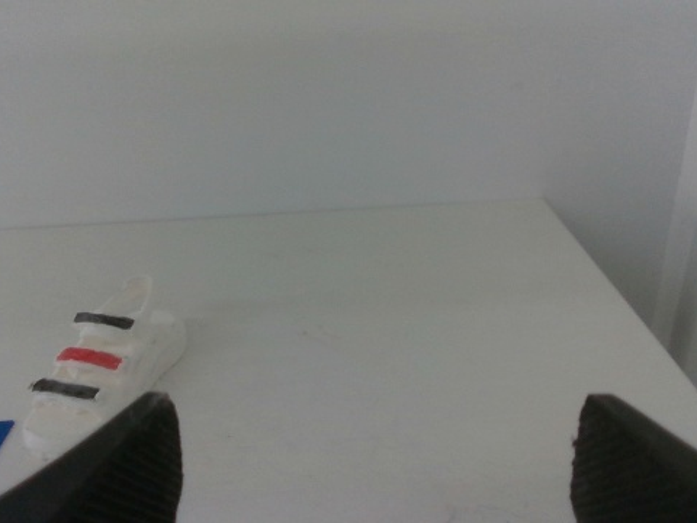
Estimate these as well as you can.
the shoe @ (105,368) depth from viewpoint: 37.9 centimetres
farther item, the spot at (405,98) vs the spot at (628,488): The spot at (405,98)
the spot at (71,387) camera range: 38.0 centimetres
